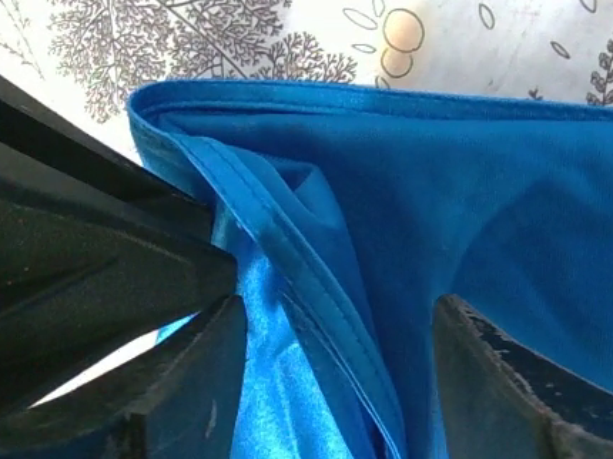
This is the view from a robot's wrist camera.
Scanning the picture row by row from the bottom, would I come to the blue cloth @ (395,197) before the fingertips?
No.
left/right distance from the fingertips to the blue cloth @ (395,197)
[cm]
Right 1.4 cm.
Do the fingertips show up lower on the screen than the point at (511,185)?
Yes.
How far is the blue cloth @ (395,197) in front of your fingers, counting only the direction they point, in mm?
24 mm.
